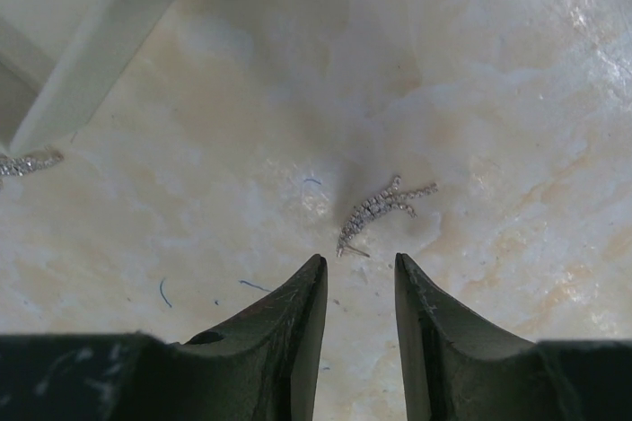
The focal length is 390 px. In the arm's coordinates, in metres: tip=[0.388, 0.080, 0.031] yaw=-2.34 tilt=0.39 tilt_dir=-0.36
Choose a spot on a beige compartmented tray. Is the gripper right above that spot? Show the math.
Beige compartmented tray: at (49, 91)
Going straight down, the gripper lands at: (366, 241)
Error right in the image ≈ -0.087 m
Error up in the image ≈ 0.065 m
Image right, in the arm's axes = (cos(yaw), sin(yaw)) = (cos(-2.34), sin(-2.34)) = (-0.696, -0.718)
Image up, in the arm's axes = (-sin(yaw), cos(yaw)) = (0.718, -0.696)
Move = error right * image right + error up * image up = -0.087 * (-0.696, -0.718) + 0.065 * (0.718, -0.696) = (0.107, 0.017) m
New position = tip + move = (0.388, 0.080) + (0.107, 0.017) = (0.495, 0.097) m
Length of the move = sqrt(0.107^2 + 0.017^2) = 0.108 m
Lined up (within 0.02 m)? 0.108 >= 0.02, so no
